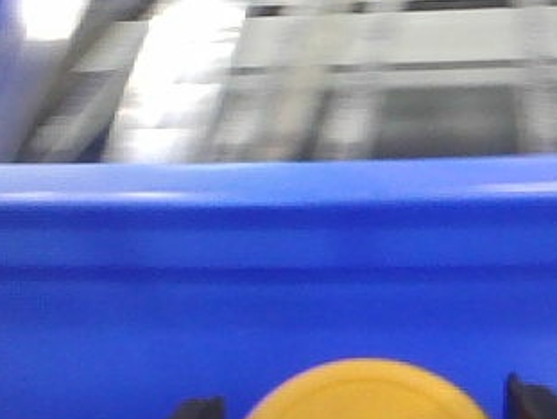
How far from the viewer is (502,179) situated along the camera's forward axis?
0.230 metres

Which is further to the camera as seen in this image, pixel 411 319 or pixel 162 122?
pixel 162 122

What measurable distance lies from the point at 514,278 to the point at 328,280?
0.055 metres

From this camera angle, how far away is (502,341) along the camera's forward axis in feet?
0.908

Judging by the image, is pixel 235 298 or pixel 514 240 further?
pixel 235 298

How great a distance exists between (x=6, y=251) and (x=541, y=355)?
0.170 meters

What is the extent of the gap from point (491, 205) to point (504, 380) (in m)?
0.091

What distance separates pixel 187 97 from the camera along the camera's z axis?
518 mm

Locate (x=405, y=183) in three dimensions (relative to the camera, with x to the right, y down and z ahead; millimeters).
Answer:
(34, -7, 234)

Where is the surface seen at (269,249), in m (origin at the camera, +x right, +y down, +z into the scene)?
(-0.003, 0.012, 0.253)

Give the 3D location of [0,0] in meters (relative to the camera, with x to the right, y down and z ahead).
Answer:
(-0.175, -0.132, 0.581)

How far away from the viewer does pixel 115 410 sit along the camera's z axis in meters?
0.342

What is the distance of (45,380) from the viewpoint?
1.077 feet

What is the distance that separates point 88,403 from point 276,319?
99 mm

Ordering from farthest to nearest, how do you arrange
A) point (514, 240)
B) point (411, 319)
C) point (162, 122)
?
point (162, 122) > point (411, 319) > point (514, 240)

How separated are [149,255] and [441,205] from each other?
8.8 cm

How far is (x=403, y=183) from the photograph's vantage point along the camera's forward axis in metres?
0.234

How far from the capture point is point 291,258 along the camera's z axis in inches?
10.07

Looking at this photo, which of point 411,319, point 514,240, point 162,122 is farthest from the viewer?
point 162,122

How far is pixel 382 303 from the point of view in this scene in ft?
0.879

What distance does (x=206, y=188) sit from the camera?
245 mm

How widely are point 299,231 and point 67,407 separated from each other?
0.481 feet
